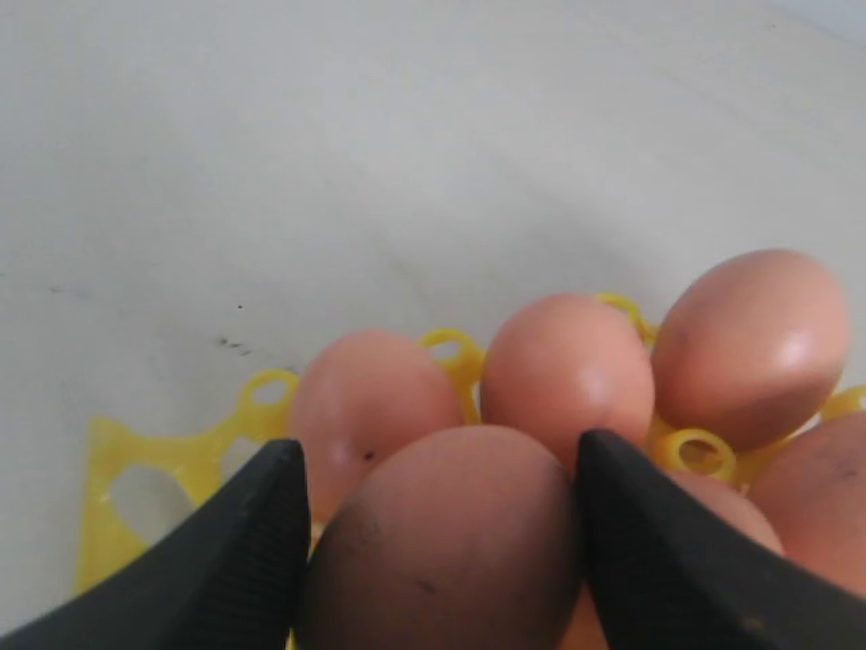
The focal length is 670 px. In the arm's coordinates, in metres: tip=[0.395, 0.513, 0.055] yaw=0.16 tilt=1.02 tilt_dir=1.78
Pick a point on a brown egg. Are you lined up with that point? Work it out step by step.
Brown egg: pixel (449, 551)
Going straight down, the gripper lands at: (439, 485)
Error right in the picture ≈ 0.002 m
Error up in the picture ≈ -0.018 m
Picture right, in the arm's axes = (cos(yaw), sin(yaw)) = (cos(0.16), sin(0.16)) = (0.987, 0.159)
Picture up, in the arm's axes = (-sin(yaw), cos(yaw)) = (-0.159, 0.987)
Move = error right × picture right + error up × picture up = 0.002 × (0.987, 0.159) + (-0.018) × (-0.159, 0.987) = (0.005, -0.017) m
Goal = tip + move = (0.395, 0.513) + (0.005, -0.017) = (0.400, 0.496) m
Distance to move = √(0.005² + (-0.017)²) = 0.018 m
Lined up (within 0.02 m)? 0.018 < 0.02, so yes
